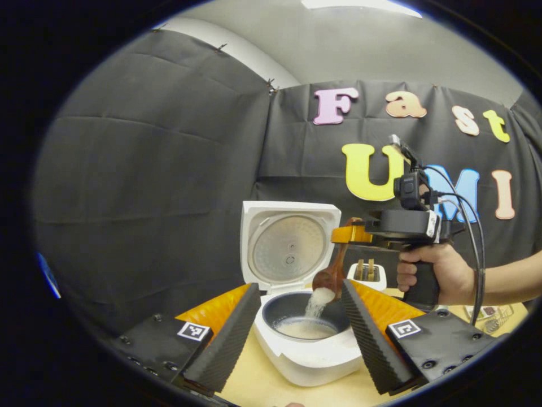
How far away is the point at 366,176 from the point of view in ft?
2.579

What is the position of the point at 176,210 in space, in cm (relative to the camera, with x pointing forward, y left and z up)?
(71.3, 41.7, -3.3)

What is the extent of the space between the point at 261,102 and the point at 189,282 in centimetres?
130.7

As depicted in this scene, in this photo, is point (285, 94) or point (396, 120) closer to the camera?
point (396, 120)

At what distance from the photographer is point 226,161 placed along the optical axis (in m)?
0.909

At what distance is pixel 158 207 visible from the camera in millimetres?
650

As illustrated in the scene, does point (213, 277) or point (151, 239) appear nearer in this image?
point (151, 239)

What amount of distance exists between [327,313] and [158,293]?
709mm

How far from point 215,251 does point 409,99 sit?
57.49 inches

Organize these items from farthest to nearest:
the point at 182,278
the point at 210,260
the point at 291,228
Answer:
1. the point at 210,260
2. the point at 182,278
3. the point at 291,228

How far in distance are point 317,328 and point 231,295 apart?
433 mm

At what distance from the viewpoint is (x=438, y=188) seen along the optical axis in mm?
578

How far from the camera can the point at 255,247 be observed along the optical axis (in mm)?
380

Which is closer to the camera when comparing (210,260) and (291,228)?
(291,228)

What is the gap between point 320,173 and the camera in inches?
36.11

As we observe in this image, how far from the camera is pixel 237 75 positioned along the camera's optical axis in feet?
2.874

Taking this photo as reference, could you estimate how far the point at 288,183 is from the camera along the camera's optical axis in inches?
39.39

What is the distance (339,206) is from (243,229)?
0.652m

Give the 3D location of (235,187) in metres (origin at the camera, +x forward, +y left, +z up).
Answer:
(0.962, 0.196, 0.099)

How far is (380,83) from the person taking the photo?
0.747 meters

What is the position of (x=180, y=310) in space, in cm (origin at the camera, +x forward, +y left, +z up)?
(65.9, 46.9, -58.1)

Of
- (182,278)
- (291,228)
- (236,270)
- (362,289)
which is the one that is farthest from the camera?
(236,270)

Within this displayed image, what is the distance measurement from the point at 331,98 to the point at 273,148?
54.0 cm
